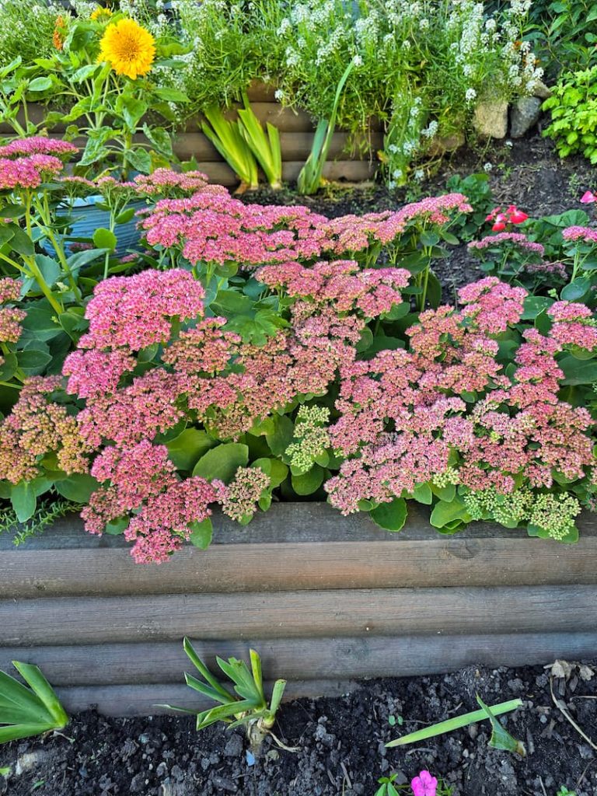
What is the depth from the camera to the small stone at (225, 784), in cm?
104.9
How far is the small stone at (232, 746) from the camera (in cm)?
109.6
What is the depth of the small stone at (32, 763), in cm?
109.6
